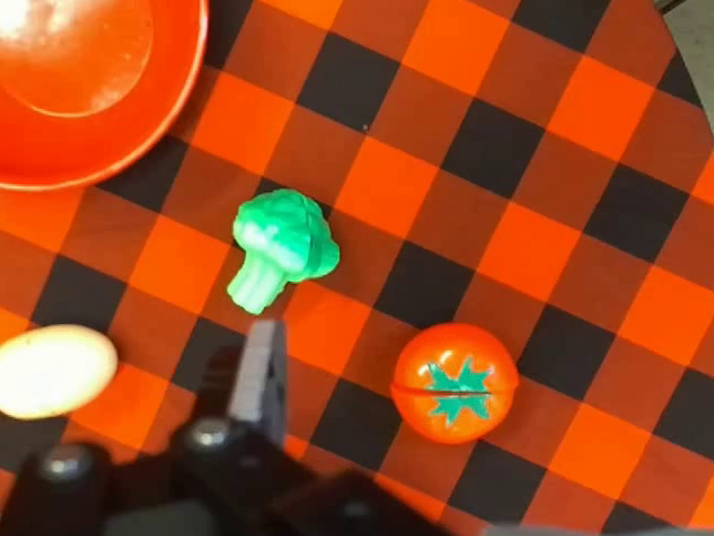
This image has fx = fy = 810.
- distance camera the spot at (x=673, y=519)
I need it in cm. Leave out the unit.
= 44.0
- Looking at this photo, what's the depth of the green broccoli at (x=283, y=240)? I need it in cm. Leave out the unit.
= 37.5
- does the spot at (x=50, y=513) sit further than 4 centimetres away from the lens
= Yes
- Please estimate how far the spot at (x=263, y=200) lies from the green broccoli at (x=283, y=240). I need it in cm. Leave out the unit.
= 2.9
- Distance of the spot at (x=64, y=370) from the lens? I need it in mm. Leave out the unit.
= 398
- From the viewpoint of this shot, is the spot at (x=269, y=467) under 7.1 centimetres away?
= No
